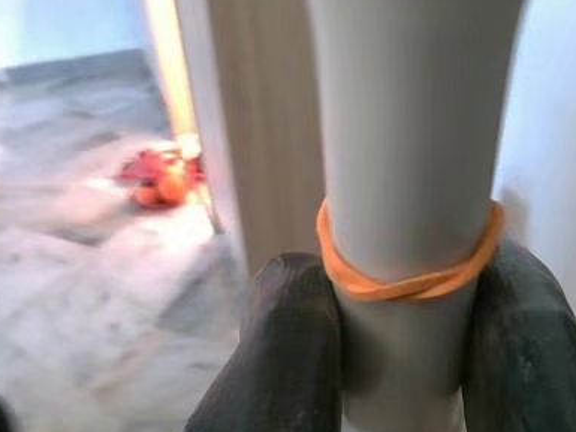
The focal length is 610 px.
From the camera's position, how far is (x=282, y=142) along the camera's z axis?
1045 millimetres

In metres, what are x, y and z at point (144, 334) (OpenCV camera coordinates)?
(-0.287, 0.241, 1.267)

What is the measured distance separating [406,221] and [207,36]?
3.084 feet

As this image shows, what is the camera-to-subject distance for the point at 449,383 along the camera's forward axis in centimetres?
8.7

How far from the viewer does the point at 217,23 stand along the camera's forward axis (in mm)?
924

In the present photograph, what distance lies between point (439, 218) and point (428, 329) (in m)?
0.02

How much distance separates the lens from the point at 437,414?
9.1cm

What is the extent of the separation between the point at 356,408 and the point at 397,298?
0.03 meters

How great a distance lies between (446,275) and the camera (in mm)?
71

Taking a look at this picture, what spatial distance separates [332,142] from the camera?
2.69 inches

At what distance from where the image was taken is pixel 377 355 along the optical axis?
0.264ft

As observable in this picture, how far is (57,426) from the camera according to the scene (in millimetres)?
1069

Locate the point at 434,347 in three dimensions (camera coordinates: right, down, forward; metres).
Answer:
(0.020, 0.018, 0.080)

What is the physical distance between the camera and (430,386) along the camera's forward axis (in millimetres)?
86

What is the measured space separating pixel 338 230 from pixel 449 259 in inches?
0.54

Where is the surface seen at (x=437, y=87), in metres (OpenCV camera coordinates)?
(0.016, -0.014, 0.065)

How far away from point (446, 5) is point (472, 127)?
2.2 cm

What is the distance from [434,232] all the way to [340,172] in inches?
0.50
